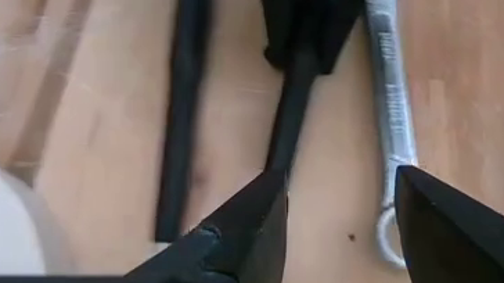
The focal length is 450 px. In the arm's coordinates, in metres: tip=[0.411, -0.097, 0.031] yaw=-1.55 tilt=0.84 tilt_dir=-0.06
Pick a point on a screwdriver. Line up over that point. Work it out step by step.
Screwdriver: pixel (299, 96)
Where the gripper would land: (326, 225)
Offset right in the picture ≈ -0.009 m
Offset up in the picture ≈ 0.041 m
Picture right, in the arm's axes = (cos(yaw), sin(yaw)) = (cos(-1.55), sin(-1.55)) = (0.021, -1.000)
Picture up, in the arm's axes = (-sin(yaw), cos(yaw)) = (1.000, 0.021)
Move = offset right × picture right + offset up × picture up = -0.009 × (0.021, -1.000) + 0.041 × (1.000, 0.021) = (0.041, 0.010) m
New position = tip + move = (0.411, -0.097) + (0.041, 0.010) = (0.452, -0.087) m
Length of the move = √(0.041² + 0.010²) = 0.042 m
Lined up before the move (within 0.02 m)? 0.042 ≥ 0.02, so no
